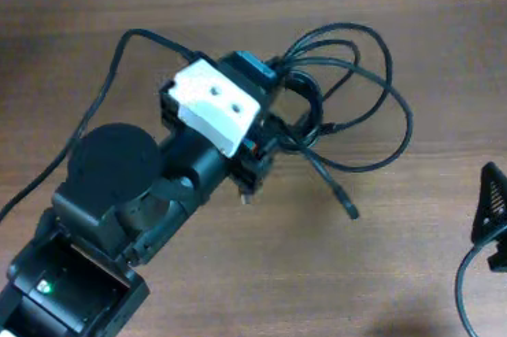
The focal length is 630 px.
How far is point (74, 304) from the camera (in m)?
0.413
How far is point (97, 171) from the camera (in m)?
0.379
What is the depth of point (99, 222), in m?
0.366
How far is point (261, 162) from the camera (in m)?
0.464
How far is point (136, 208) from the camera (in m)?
0.383
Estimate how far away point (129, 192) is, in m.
0.374
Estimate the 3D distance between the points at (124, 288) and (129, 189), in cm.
9.2
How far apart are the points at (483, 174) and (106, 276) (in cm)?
38.0
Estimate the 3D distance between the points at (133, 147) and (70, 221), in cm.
5.8
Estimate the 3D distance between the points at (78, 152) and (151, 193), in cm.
5.2
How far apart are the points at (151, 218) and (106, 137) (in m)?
0.061
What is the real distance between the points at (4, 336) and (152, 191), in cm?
14.6
